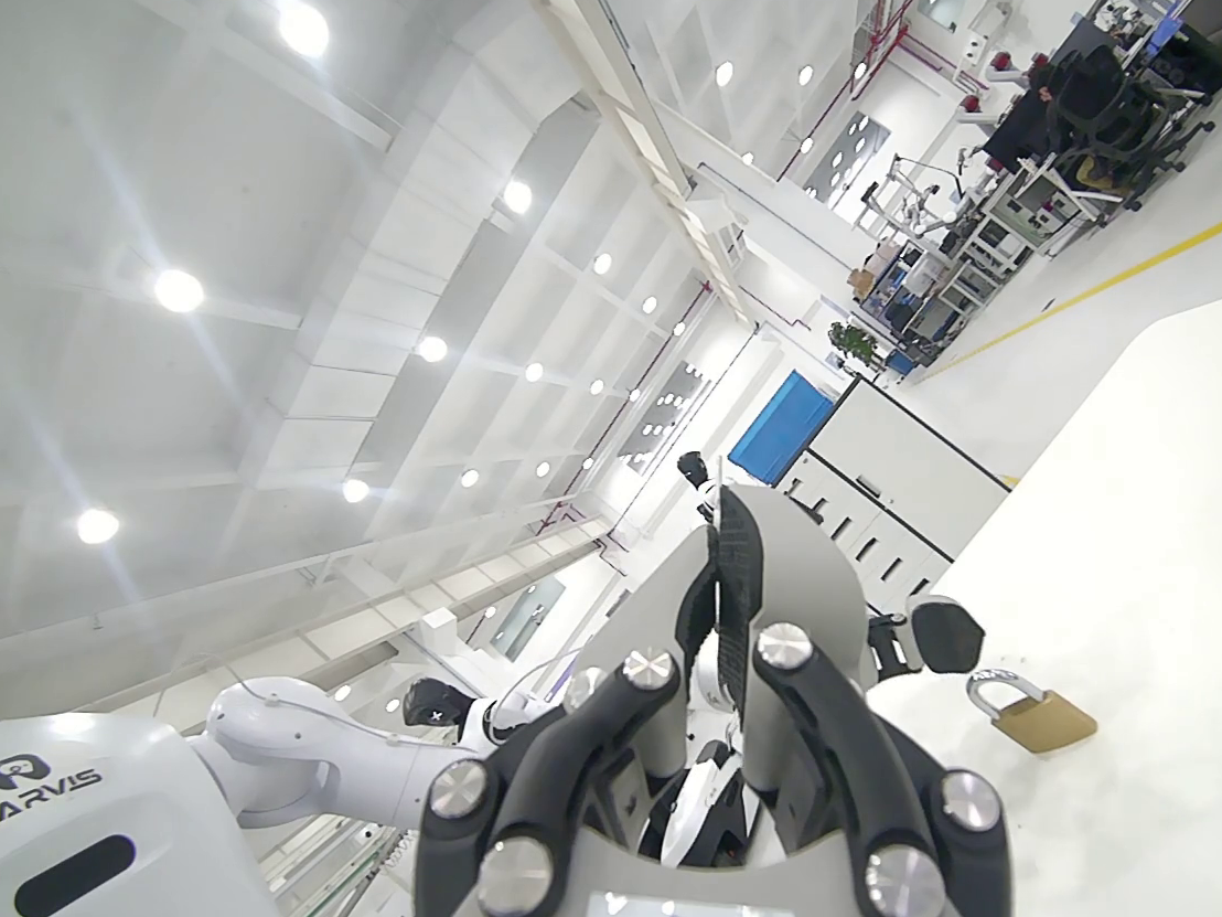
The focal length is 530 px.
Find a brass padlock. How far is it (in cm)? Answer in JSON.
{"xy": [1042, 720], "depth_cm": 28.6}
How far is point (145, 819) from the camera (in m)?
0.316
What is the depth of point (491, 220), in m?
3.596
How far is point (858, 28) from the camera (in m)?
4.962
